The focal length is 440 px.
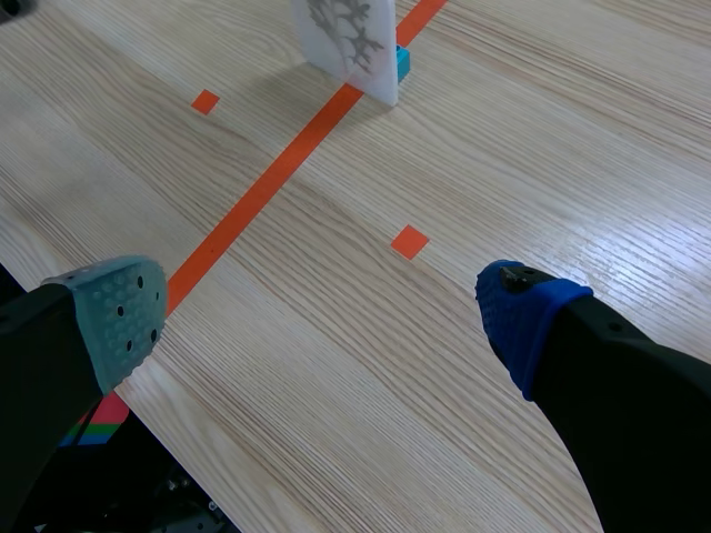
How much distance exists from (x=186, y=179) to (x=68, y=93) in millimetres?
167

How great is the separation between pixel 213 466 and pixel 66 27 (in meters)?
0.444

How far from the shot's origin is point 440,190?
315 millimetres

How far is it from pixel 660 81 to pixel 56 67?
1.725 ft

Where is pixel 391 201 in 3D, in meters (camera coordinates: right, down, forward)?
(0.021, -0.046, 0.318)

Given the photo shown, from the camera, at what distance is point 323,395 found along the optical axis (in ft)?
0.933

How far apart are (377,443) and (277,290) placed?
124 mm

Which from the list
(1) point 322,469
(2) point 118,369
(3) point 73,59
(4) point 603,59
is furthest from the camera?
(3) point 73,59

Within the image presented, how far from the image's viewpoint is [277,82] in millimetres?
366

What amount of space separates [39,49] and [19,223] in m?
0.190

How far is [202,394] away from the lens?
0.974 feet

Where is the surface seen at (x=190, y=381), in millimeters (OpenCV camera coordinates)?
(-120, 81, 301)

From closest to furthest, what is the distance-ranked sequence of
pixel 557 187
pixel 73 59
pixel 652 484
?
pixel 652 484
pixel 557 187
pixel 73 59

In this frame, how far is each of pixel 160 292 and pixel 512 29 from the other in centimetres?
35.2

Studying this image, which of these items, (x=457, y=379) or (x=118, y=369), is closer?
(x=118, y=369)

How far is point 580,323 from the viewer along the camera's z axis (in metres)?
0.082

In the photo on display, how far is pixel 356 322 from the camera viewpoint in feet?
0.969

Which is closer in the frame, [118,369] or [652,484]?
[652,484]

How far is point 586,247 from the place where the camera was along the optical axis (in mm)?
287

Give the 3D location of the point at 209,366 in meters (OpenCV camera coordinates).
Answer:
(-0.107, 0.071, 0.302)

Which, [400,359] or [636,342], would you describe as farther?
[400,359]

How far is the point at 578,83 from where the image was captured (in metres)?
0.324

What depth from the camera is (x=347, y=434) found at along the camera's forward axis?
0.275 meters
